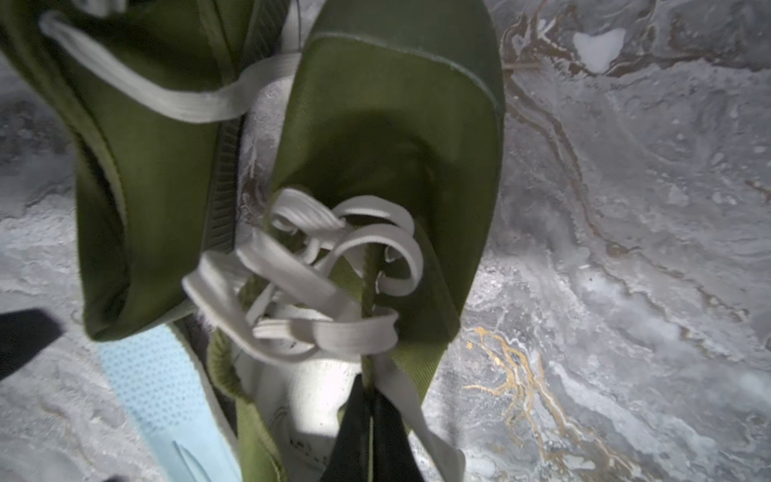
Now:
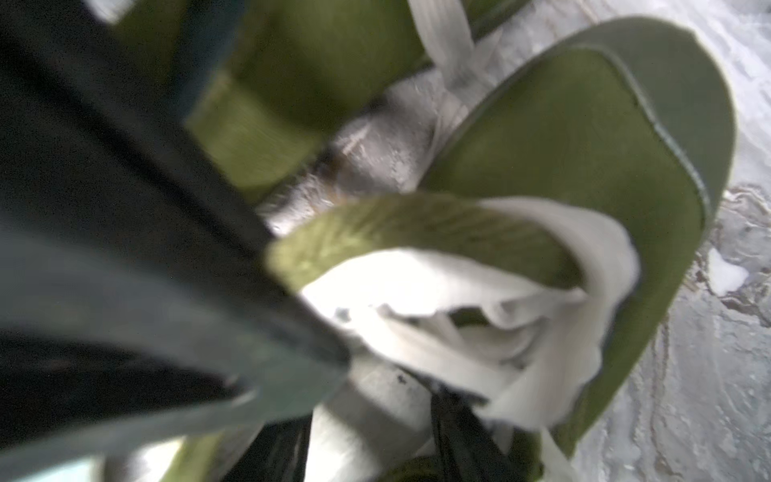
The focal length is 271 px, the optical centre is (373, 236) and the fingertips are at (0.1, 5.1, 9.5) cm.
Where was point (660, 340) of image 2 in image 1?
[562, 148]
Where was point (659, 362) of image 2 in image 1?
[571, 167]
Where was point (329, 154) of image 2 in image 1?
[244, 183]
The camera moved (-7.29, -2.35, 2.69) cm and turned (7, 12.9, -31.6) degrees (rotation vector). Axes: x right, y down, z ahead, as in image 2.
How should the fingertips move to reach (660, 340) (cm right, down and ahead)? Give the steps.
In image 1: (562, 148)
Lens distortion: small
With the camera's turn undone = (562, 148) rotated by (-7, -12.9, 31.6) degrees = (490, 272)
Disparity in x = 490 - 660 = -170 px
Pixels from centre = 490 - 373 = 117 px
Depth = (focal length · move right - pixels from centre · move ahead) / disparity = (271 · (-7.29) - 117 · 2.69) / (-170) = (-1975.59 - 314.73) / (-170) = -2290.32 / (-170) = 13.5 cm
Right of the camera ≈ 14.4 cm
Down from the camera ≈ 4.9 cm
Offset = (right, down, depth) - fingertips = (14.4, 4.9, 13.5) - (0.1, 5.1, 9.5) = (14.3, -0.2, 4.0) cm
Is that point where the fingertips would close? no
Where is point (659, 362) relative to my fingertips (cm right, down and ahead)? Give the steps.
In image 1: (571, 167)
Lens distortion: small
With the camera's turn undone = (571, 167) rotated by (-7, -12.9, 31.6) degrees = (489, 290)
Disparity in x = 489 - 659 = -170 px
Pixels from centre = 489 - 373 = 116 px
Depth = (focal length · move right - pixels from centre · move ahead) / disparity = (271 · (-7.29) - 116 · 2.69) / (-170) = (-1975.59 - 312.04) / (-170) = -2287.63 / (-170) = 13.5 cm
Right of the camera ≈ 14.4 cm
Down from the camera ≈ 5.9 cm
Offset = (right, down, depth) - fingertips = (14.4, 5.9, 13.5) - (0.1, 5.1, 9.5) = (14.3, 0.8, 4.0) cm
Is that point where the fingertips would close? no
